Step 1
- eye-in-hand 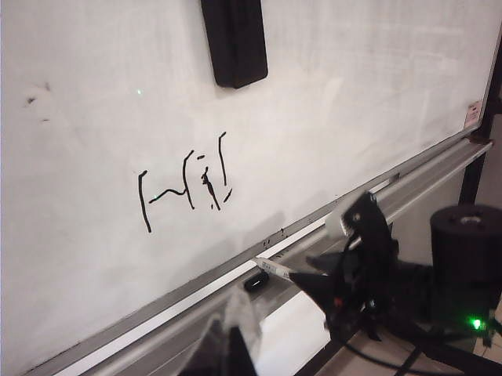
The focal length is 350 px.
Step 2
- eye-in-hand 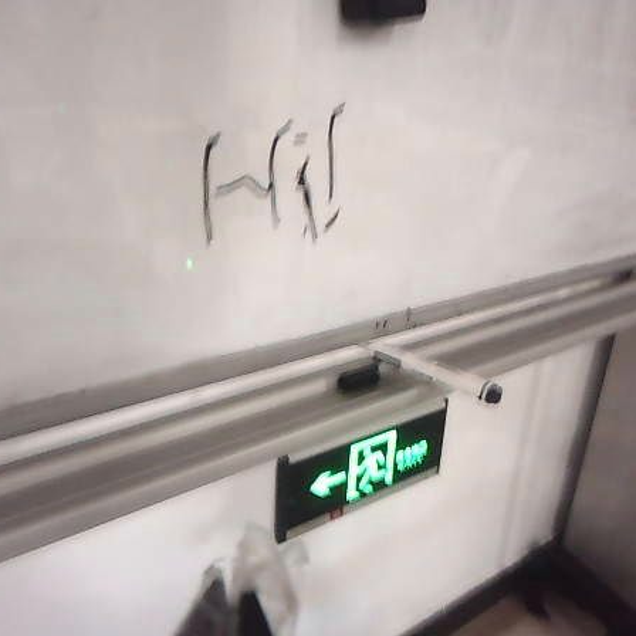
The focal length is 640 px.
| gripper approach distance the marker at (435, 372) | 28 cm |
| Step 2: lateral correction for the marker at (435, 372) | right 12 cm |
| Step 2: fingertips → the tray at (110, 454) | 20 cm |
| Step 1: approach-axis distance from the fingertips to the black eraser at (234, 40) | 19 cm |
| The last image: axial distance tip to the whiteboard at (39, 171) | 17 cm |
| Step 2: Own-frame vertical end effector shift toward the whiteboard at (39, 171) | up |
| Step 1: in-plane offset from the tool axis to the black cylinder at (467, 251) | right 18 cm, up 0 cm |
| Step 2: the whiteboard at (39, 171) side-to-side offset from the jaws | left 12 cm |
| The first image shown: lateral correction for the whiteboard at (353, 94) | right 15 cm |
